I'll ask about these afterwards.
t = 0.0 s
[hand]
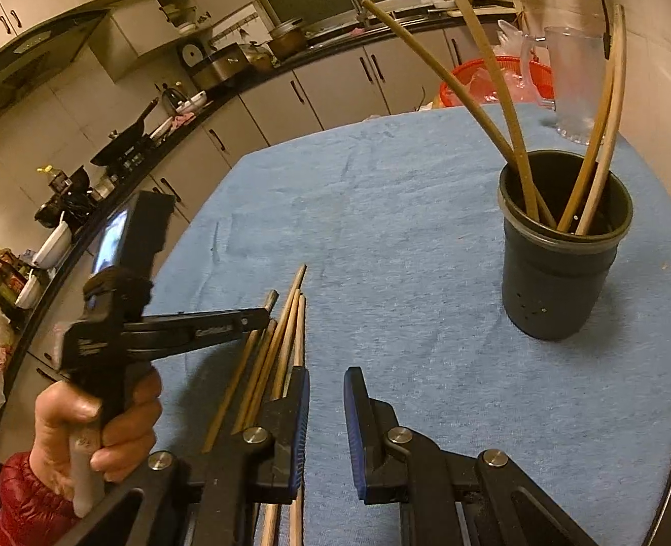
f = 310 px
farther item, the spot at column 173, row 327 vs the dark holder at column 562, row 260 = spot at column 173, row 327
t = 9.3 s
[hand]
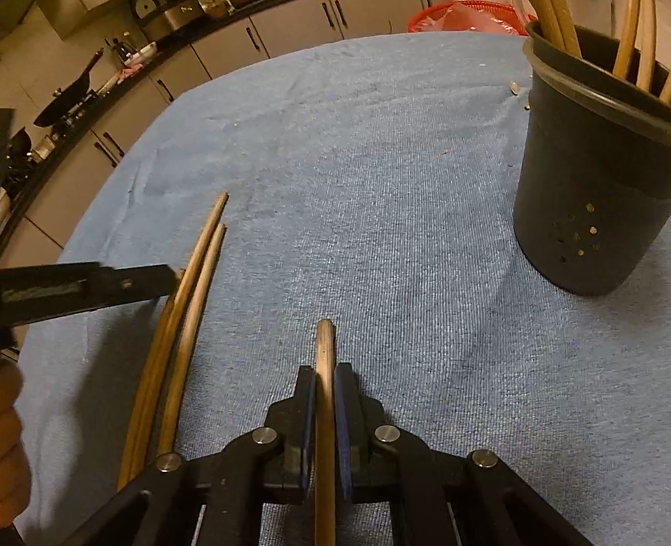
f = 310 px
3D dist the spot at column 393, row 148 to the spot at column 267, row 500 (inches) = 8.0
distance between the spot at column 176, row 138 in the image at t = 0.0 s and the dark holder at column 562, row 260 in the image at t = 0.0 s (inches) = 54.7
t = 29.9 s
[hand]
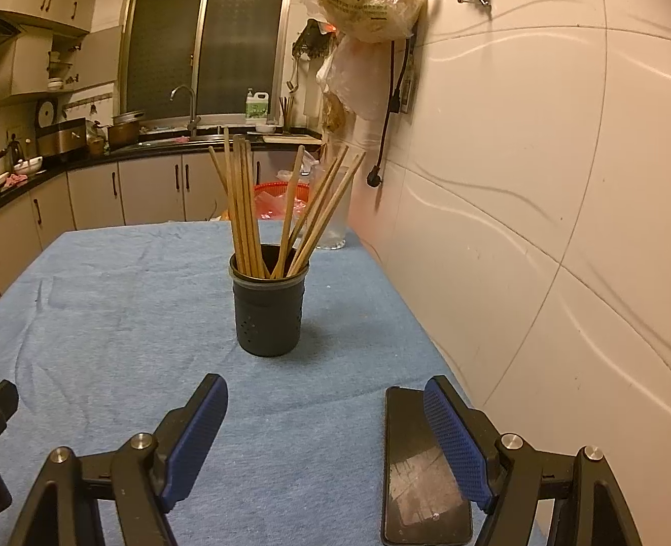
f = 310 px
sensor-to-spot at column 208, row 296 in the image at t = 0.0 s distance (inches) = 13.6
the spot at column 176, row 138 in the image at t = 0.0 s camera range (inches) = 44.0
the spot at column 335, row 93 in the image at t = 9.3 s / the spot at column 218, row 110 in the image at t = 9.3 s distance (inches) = 6.4
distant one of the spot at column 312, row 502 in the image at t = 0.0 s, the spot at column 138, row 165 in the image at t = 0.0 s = spot at column 138, row 165 in the image at t = 0.0 s
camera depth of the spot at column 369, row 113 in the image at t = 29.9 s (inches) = 27.8
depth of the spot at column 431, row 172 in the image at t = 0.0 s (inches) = 13.5
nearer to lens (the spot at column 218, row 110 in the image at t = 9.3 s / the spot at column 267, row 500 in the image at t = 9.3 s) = spot at column 267, row 500 in the image at t = 9.3 s
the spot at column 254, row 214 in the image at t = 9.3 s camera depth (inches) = 7.7
